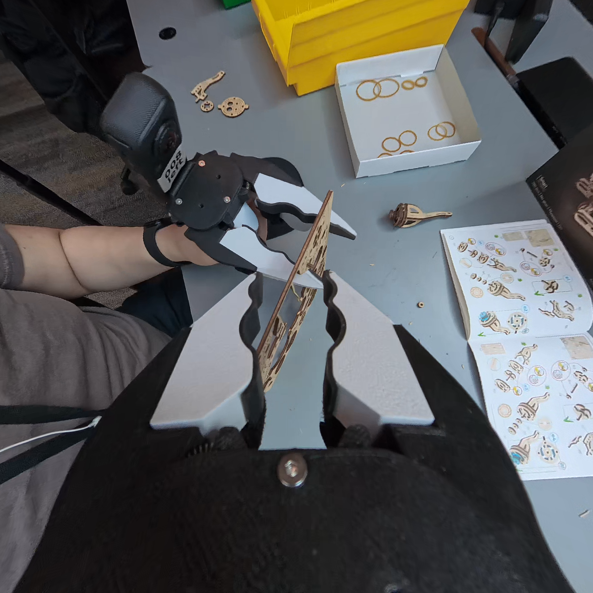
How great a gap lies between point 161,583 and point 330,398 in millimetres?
49

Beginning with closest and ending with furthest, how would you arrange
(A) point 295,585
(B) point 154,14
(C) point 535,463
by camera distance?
(A) point 295,585, (C) point 535,463, (B) point 154,14

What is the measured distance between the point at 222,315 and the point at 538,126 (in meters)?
0.551

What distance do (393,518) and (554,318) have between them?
387 mm

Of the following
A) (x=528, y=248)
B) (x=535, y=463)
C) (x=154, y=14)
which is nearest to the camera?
(x=535, y=463)

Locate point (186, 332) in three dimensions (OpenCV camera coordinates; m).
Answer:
(-0.041, 0.013, 0.092)

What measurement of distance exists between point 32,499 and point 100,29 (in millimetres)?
1048

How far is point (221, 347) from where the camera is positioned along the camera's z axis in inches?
3.33

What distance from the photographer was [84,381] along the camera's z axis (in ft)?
0.891

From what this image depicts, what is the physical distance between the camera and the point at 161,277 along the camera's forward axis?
1.561 ft

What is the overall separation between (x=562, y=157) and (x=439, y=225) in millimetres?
150

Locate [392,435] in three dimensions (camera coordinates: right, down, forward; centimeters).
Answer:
(2.3, 3.4, 6.0)

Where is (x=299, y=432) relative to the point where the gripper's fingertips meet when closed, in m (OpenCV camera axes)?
(0.005, 0.177, 0.147)

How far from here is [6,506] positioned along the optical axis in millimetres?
194

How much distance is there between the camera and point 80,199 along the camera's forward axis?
50.64 inches

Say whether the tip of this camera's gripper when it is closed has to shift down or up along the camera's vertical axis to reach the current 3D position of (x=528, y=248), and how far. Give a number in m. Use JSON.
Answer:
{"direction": "up", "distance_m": 0.050}

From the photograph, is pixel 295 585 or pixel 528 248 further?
pixel 528 248

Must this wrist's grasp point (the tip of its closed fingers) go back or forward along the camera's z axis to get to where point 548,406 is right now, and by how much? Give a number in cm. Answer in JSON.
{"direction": "forward", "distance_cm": 13.1}

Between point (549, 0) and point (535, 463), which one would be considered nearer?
point (535, 463)

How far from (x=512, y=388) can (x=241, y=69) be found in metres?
0.642

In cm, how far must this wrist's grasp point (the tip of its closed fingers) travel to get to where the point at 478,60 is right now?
55.3

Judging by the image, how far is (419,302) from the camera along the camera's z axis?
0.326 meters

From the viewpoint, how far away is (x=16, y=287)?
0.285 meters

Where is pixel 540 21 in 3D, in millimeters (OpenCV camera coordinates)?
(347, -390, 353)

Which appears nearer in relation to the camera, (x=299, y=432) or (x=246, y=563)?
(x=246, y=563)

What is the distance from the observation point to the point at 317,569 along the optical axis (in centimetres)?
3.9

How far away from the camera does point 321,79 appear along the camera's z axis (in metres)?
0.404
